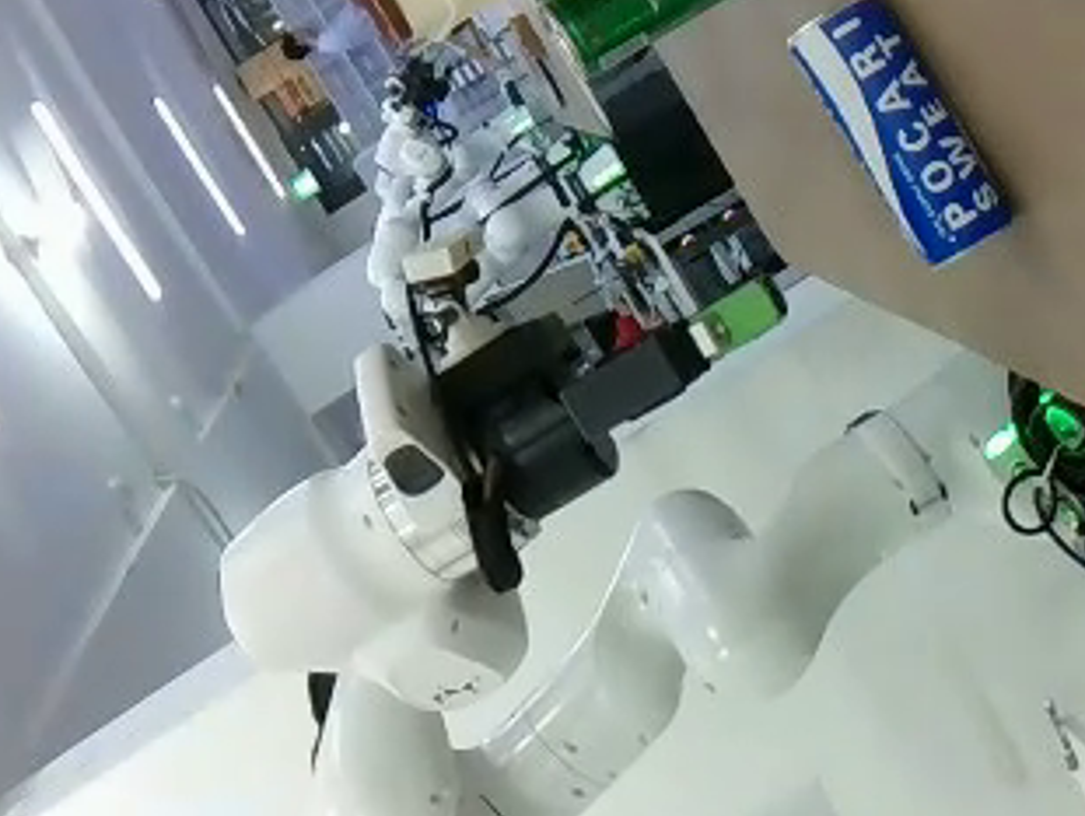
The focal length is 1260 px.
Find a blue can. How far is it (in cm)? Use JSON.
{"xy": [855, 54], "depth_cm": 57.6}
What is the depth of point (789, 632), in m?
1.015
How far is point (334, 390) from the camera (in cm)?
570.6
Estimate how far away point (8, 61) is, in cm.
428.4
